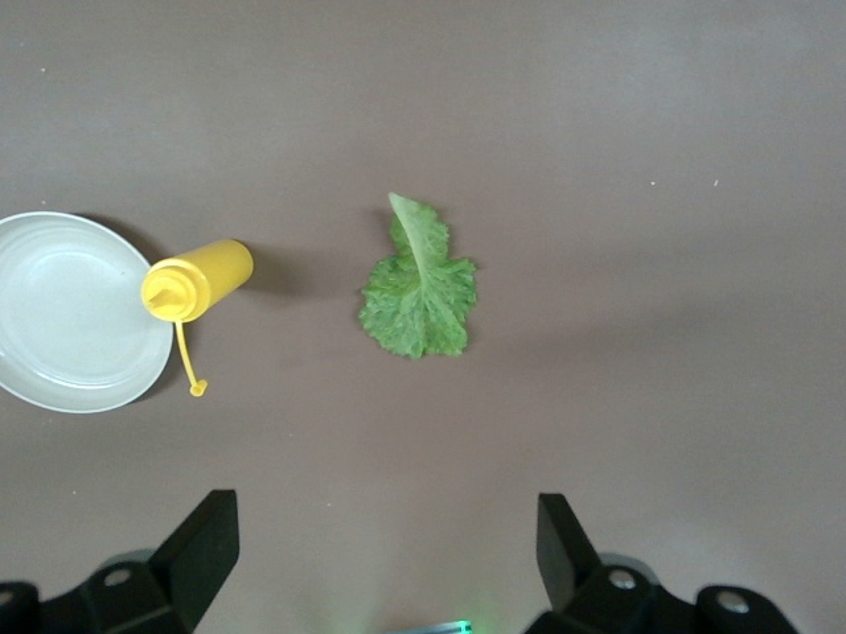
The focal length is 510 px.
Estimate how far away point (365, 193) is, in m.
0.49
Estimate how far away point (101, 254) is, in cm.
48.4
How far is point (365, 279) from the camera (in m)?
0.51
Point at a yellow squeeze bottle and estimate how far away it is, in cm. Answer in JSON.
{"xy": [183, 284], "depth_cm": 35.5}
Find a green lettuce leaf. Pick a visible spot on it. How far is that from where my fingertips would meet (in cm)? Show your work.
Where the fingertips would meet: at (392, 505), depth: about 16.4 cm
Green lettuce leaf: at (418, 293), depth: about 49.7 cm
Ahead = object depth - fingertip depth = 49.7 - 16.4 = 33.3 cm
Right of the fingertips: about 0.3 cm
Down from the fingertips: about -8.4 cm
Total distance = sqrt(ahead^2 + right^2 + down^2) = sqrt(33.3^2 + 0.3^2 + (-8.4)^2) = 34.3 cm
